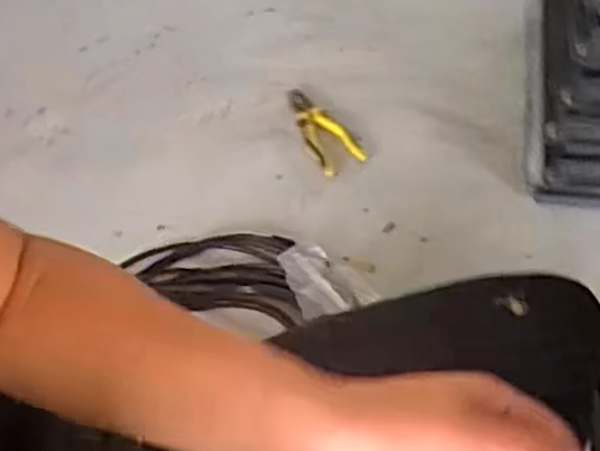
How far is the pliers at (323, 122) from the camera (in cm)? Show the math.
Edge pixels: (287, 92), (366, 160)
Actual span parallel to the image plane ~ 16.4 cm
Span in pixels = sqrt((366 - 287)**2 + (160 - 92)**2) = 104 px
Focal length ~ 830 px
Depth = focal length * actual span / span in pixels = 830 * 16.4 / 104 = 130.9 cm
